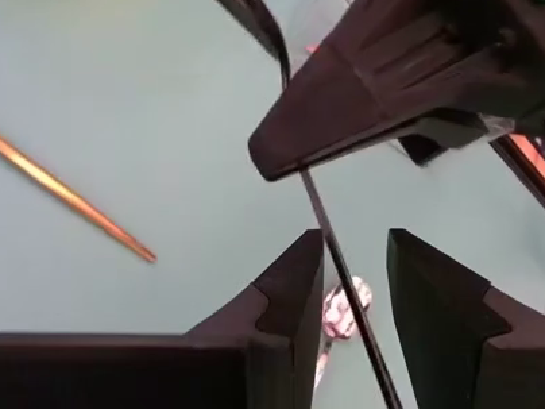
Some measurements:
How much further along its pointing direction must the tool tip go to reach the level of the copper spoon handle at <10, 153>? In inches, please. 5.5 inches
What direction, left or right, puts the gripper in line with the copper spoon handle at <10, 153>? Left
